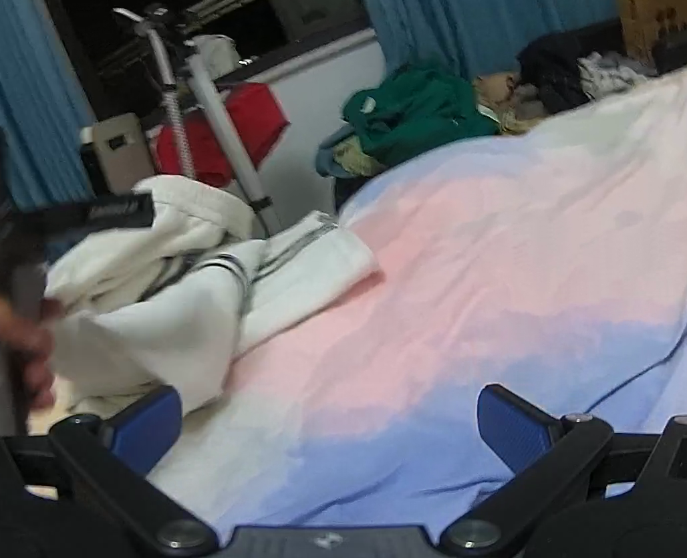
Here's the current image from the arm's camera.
less depth (the bed at pixel (523, 273) vs point (259, 87)):
the bed at pixel (523, 273)
measured distance point (307, 27) to the bed at pixel (523, 273):
172.2 cm
farther of point (593, 221) and point (289, 168):
point (289, 168)
deeper object, point (347, 245) vs point (71, 136):
point (71, 136)
closer: point (221, 507) or point (307, 27):
point (221, 507)
point (593, 221) → point (289, 168) length:
154.3 cm
distance from point (71, 136) to point (347, 245):
169.5 cm
